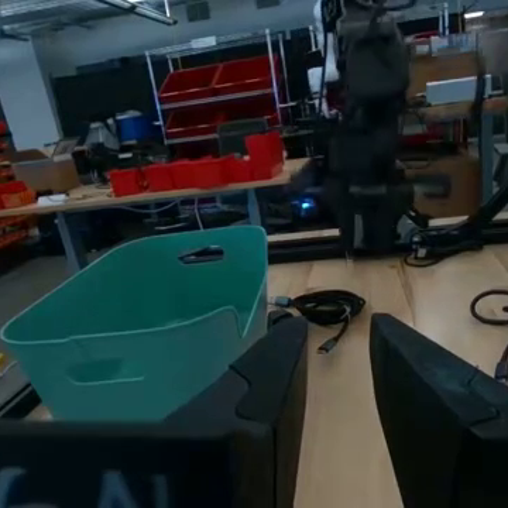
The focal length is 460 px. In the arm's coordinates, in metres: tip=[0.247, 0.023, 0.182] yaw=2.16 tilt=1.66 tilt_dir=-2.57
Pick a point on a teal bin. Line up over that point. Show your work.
Teal bin: pixel (130, 337)
Where the gripper would land: below the image
Gap right in the image ≈ -0.139 m
Gap up in the image ≈ 0.186 m
Image right, in the arm's axes = (cos(yaw), sin(yaw)) = (cos(2.16), sin(2.16)) = (-0.556, 0.831)
Image up, in the arm's axes = (-sin(yaw), cos(yaw)) = (-0.831, -0.556)
Move = gap right × image right + gap up × image up = -0.139 × (-0.556, 0.831) + 0.186 × (-0.831, -0.556) = (-0.077, -0.219) m
Target = tip + move = (0.247, 0.023) + (-0.077, -0.219) = (0.170, -0.196) m
Distance to move = √((-0.077)² + (-0.219)²) = 0.232 m
Lined up before moving (within 0.02 m)? 0.232 ≥ 0.02, so no
